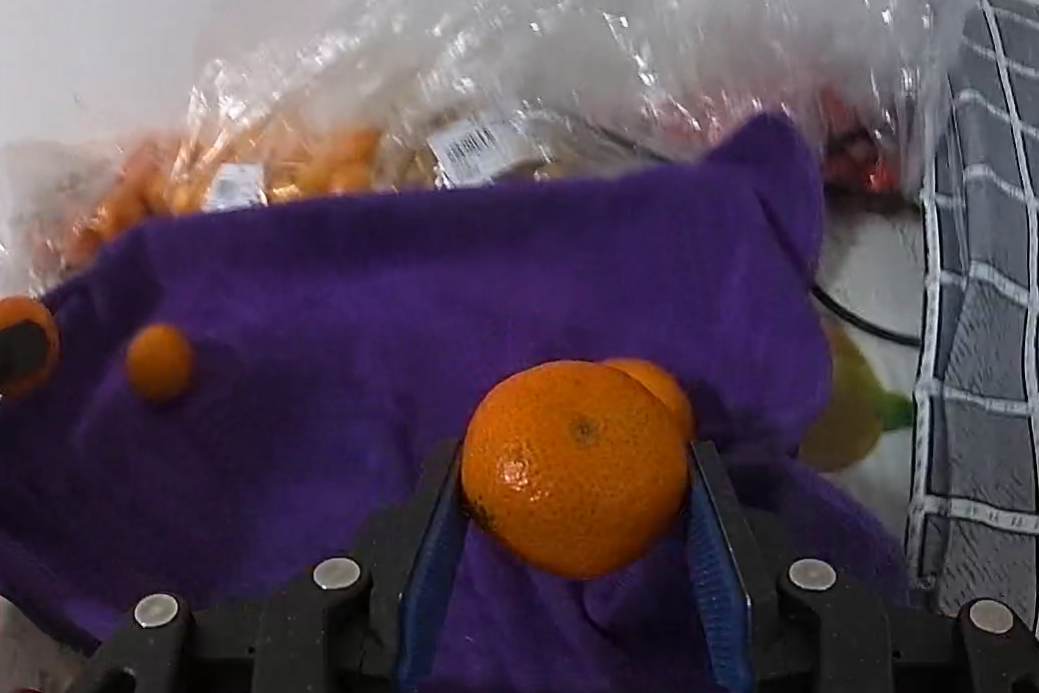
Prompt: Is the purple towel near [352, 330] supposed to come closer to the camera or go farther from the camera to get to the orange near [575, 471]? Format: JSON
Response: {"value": "closer"}

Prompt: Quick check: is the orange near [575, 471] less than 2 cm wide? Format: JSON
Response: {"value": false}

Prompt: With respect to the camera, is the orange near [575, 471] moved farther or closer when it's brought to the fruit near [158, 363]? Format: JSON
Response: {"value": "farther"}

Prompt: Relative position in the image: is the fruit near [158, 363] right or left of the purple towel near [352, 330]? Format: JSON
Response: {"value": "left"}

